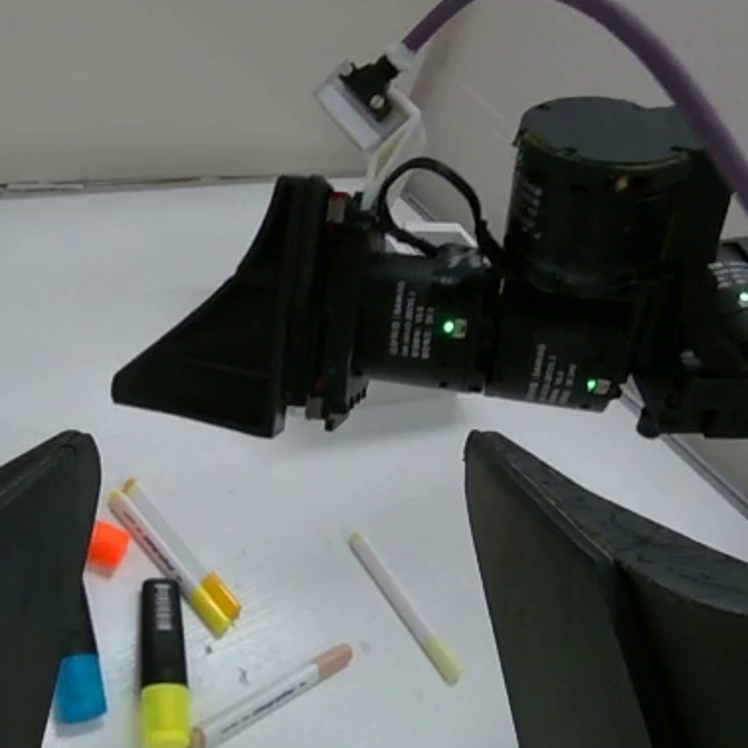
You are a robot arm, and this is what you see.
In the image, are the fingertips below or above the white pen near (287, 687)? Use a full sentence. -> In the image, the fingertips are above the white pen near (287, 687).
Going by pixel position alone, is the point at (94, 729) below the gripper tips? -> Yes.
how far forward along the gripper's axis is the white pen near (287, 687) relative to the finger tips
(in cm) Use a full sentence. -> The approach-axis offset between the TCP and the white pen near (287, 687) is 6.3 centimeters.
